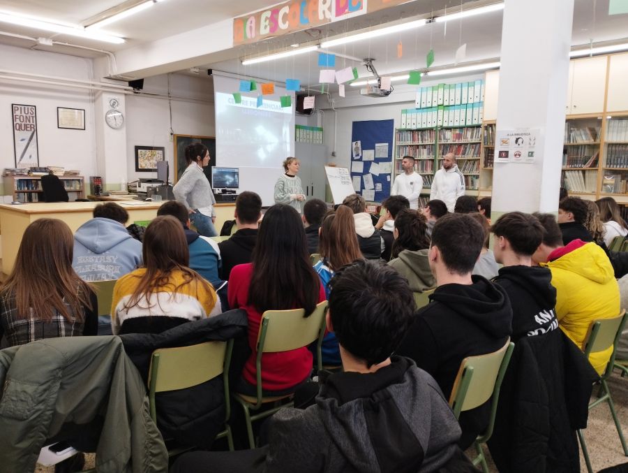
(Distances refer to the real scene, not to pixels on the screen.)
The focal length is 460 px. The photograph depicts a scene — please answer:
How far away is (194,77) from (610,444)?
9.07 meters

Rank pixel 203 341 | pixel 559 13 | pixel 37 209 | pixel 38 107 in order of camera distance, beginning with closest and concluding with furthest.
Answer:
pixel 203 341 → pixel 559 13 → pixel 37 209 → pixel 38 107

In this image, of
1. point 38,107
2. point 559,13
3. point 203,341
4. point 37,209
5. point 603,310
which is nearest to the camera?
point 203,341

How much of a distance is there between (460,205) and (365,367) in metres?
3.22

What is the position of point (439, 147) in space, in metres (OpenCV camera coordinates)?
(2.26, -1.61, 8.27)

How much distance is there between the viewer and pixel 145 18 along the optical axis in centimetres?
596

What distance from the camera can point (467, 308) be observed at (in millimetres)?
1469

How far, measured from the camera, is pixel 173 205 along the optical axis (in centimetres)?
303

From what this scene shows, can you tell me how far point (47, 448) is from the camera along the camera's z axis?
1452 mm

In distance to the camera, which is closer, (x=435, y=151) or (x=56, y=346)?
(x=56, y=346)

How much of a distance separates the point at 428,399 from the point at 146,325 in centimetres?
122

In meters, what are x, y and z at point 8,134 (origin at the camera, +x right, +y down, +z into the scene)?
(-4.91, -1.64, 7.38)

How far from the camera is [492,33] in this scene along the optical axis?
243 inches

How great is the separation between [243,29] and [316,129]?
5.20 meters

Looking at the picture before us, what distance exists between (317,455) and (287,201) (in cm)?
521

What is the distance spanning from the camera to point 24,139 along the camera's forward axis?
7.56 metres

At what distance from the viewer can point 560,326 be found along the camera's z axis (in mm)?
2225

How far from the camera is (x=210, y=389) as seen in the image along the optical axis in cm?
175

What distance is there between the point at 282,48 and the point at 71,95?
397 cm

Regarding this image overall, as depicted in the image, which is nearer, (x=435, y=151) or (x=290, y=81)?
(x=290, y=81)

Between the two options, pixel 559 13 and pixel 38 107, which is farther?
pixel 38 107

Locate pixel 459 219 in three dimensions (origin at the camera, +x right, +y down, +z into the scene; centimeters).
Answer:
(55, -7, 172)

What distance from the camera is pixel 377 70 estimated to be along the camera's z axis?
866 cm
